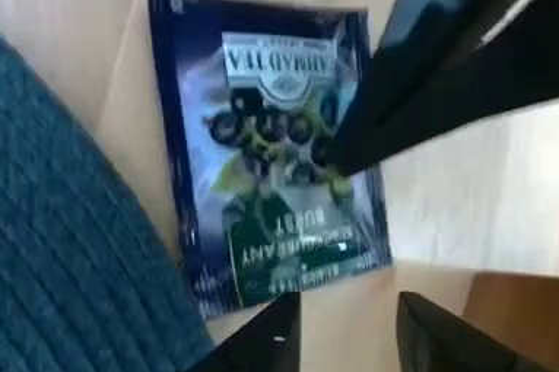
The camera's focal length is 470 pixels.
Prompt: Are the gripper fingertips closer than 10cm to the dark sachet at (260, 62)? True or false?
Response: true

